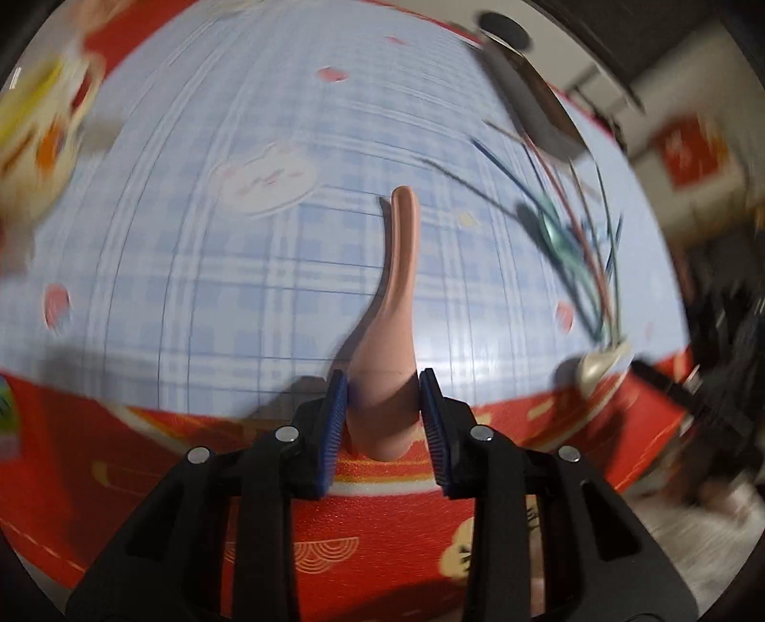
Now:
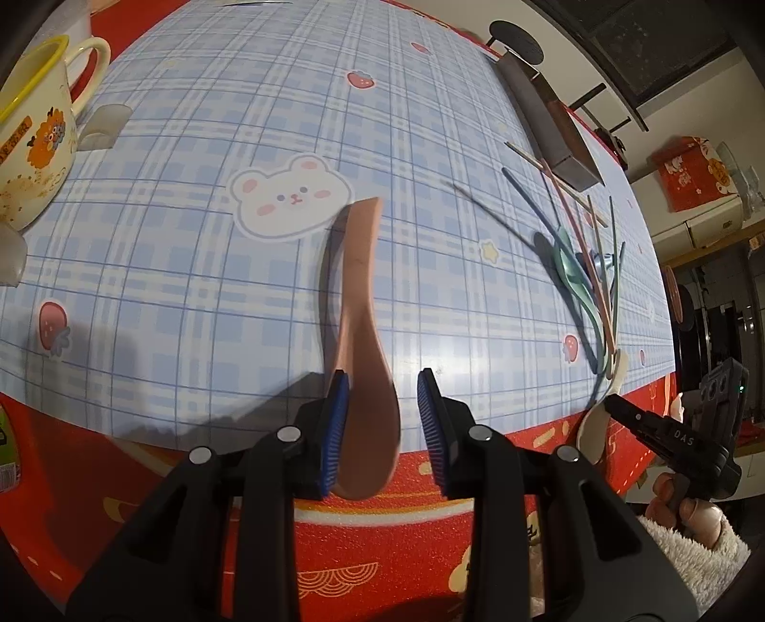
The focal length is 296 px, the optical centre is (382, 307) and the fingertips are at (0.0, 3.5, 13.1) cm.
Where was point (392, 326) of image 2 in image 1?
[362, 290]
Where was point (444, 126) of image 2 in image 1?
[418, 108]
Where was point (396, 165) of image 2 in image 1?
[368, 145]
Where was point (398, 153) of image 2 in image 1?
[371, 135]
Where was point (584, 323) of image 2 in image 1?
[578, 292]
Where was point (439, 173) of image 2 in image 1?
[412, 151]
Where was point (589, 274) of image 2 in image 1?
[580, 244]
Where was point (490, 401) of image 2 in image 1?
[474, 367]
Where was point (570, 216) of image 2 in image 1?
[556, 188]
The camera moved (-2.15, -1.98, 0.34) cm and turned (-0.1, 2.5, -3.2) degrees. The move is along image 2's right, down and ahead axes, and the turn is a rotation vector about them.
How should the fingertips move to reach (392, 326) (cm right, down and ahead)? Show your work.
In image 1: (362, 290)
Lens distortion: small
Corrected for the turn = (362, 290) rotated by (0.1, -2.5, 3.2) degrees = (350, 288)
Parallax in x = 350 - 392 = -42 px
Pixels from centre = 350 - 382 = -32 px
Depth = (focal length × move right - pixels from centre × move ahead) / parallax = (296 × (-2.15) - (-32) × 0.34) / (-42) = (-636.4 - (-10.88)) / (-42) = -625.52 / (-42) = 14.9 cm
Right of the camera = (x - centre x) × depth / focal length = (392 - 382) × 14.9 / 296 = 0.5 cm
Down from the camera = (y - centre y) × depth / focal length = (326 - 307) × 14.9 / 296 = 1.0 cm
From the fingertips = (right, down, depth) - fingertips = (0.5, 1.0, 14.9) - (0.0, 3.5, 13.1) = (0.5, -2.5, 1.8) cm
Is that point where the fingertips would close? no
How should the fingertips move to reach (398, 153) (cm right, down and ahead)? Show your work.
In image 1: (371, 135)
Lens distortion: too large to triangulate
Depth ≈ 18.5 cm
Right of the camera ≈ 1.1 cm
Down from the camera ≈ -10.7 cm
From the fingertips = (right, down, depth) - fingertips = (1.1, -10.7, 18.5) - (0.0, 3.5, 13.1) = (1.1, -14.2, 5.4) cm
Is that point where the fingertips would close? no
